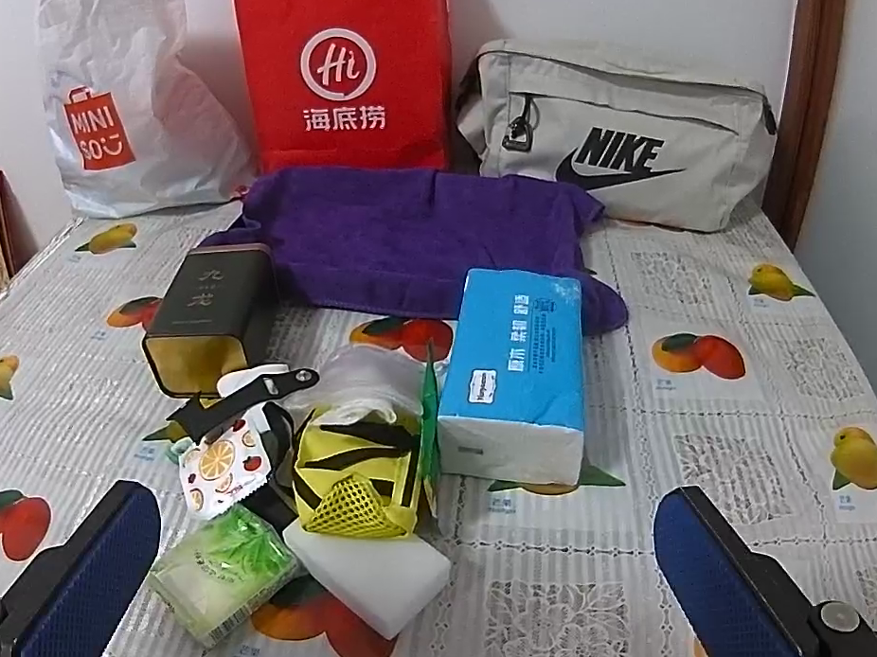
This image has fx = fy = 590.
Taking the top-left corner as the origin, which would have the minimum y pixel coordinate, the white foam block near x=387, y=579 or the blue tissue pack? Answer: The blue tissue pack
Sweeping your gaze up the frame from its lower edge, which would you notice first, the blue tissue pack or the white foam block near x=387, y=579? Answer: The white foam block
